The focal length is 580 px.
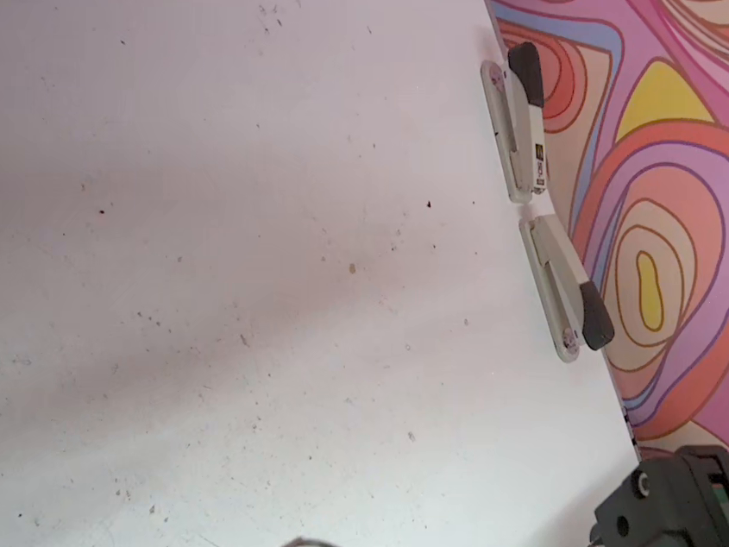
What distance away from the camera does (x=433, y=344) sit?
1.669 ft

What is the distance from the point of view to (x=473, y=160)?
2.020ft

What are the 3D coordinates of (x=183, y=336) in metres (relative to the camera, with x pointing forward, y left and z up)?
(0.394, 0.110, -0.041)

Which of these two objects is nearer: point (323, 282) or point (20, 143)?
point (20, 143)

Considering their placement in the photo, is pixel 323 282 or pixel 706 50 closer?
pixel 323 282

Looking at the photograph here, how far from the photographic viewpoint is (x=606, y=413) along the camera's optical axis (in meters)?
0.63

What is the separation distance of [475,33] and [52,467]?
579mm

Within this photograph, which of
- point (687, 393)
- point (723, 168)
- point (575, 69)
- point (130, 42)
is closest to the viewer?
point (130, 42)

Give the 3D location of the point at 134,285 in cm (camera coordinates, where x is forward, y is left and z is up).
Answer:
(38.8, 13.5, -1.0)

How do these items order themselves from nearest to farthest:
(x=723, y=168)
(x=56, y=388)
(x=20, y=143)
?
(x=56, y=388), (x=20, y=143), (x=723, y=168)

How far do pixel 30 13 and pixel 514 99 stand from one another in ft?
1.39

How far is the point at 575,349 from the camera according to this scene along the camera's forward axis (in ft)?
1.98

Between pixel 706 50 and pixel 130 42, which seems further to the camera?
pixel 706 50

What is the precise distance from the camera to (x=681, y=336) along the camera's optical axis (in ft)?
2.14

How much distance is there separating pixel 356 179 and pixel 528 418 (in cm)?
26.8

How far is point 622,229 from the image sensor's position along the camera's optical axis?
69.6 centimetres

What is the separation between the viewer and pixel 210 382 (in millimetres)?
394

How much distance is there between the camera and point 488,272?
578 millimetres

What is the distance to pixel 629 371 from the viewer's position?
71.6cm

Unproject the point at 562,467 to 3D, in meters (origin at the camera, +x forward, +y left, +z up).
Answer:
(0.556, -0.205, -0.188)

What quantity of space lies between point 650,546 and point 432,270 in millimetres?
415

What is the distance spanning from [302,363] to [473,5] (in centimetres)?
47.2

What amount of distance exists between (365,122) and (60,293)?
281 millimetres
